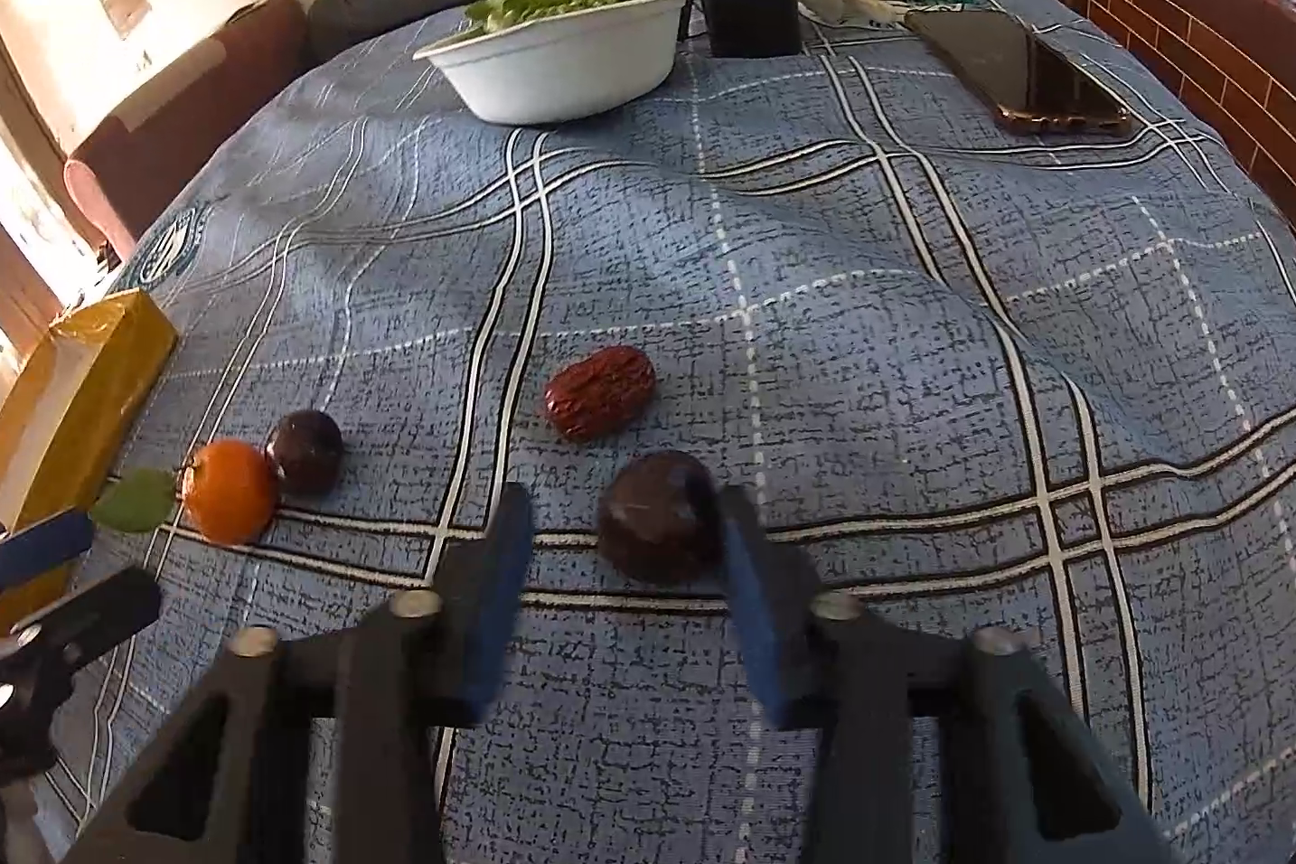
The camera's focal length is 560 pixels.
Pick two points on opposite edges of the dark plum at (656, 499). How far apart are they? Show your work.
Actual span ≈ 2.8 cm
Opposite edges: (654, 453), (662, 583)
Span in pixels = √((662 - 654)² + (583 - 453)²) = 130 px
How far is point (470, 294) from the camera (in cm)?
19.5
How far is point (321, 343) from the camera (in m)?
0.21
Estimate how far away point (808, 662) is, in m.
0.07
